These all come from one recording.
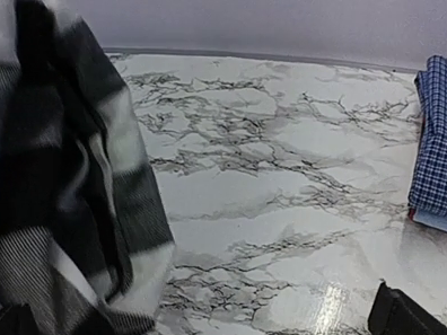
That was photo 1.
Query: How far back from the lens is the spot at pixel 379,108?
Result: Roughly 0.484 metres.
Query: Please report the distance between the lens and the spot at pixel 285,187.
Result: Looks like 0.439 metres.
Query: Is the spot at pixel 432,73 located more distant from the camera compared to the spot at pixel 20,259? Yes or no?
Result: yes
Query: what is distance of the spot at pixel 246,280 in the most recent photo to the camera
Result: 0.378 metres, roughly.
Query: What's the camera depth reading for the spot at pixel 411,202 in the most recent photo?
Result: Looks like 0.313 metres.
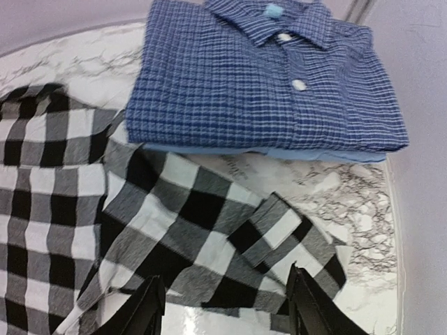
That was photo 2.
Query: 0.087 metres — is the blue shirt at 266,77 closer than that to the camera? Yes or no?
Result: no
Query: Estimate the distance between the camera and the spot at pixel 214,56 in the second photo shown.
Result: The camera is 0.214 metres from the spot at pixel 214,56 in the second photo shown.
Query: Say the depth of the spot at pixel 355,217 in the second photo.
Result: About 0.258 metres from the camera.
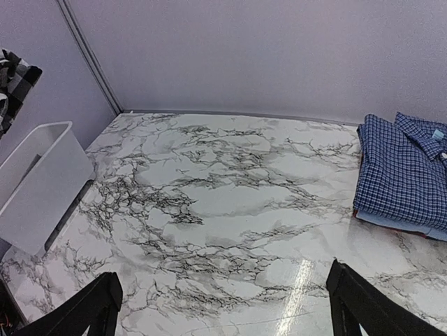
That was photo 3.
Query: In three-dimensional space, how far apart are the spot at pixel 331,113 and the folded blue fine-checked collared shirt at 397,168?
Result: Best guess: 0.278 metres.
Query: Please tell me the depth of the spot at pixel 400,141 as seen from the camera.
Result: Approximately 0.307 metres.
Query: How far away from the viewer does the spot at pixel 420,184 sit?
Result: I'd estimate 0.256 metres.
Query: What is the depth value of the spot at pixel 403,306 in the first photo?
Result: I'd estimate 0.088 metres.
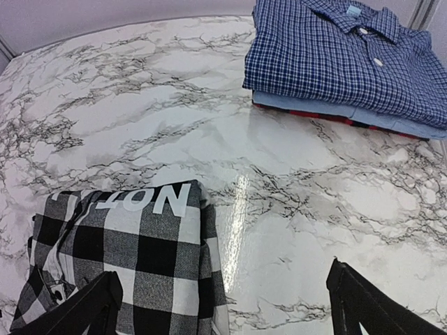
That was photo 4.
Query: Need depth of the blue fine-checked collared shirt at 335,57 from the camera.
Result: I'd say 0.230 metres.
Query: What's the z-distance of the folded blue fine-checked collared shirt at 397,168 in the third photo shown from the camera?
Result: About 0.284 metres.
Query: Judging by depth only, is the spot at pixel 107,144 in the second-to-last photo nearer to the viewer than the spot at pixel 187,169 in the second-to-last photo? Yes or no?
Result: no
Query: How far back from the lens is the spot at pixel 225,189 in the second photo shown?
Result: Estimated at 0.264 metres.
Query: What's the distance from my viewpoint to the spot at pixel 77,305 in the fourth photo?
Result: The depth is 0.062 metres.
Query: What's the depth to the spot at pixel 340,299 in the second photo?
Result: Roughly 0.226 metres.
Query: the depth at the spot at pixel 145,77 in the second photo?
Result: The camera is 0.194 metres from the spot at pixel 145,77 in the second photo.
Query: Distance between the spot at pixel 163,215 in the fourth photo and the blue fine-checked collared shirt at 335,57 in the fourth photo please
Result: Best guess: 0.249 metres.
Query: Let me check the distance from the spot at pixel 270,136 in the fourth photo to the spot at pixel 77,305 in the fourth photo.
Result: They're about 0.274 metres apart.
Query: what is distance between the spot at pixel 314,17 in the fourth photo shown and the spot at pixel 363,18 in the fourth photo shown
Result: It's about 0.098 metres.
